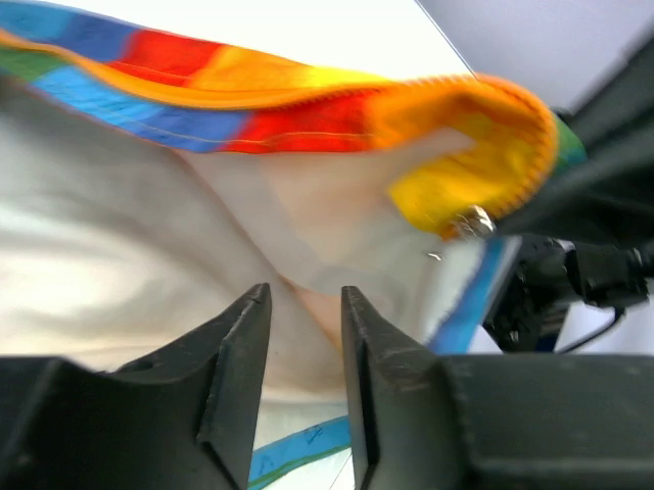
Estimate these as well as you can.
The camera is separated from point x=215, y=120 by 17.1 cm.
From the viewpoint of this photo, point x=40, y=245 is 23.1 cm away.
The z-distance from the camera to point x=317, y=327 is 33.7 cm.
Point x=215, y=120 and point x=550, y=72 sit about 58.7 cm from each other.
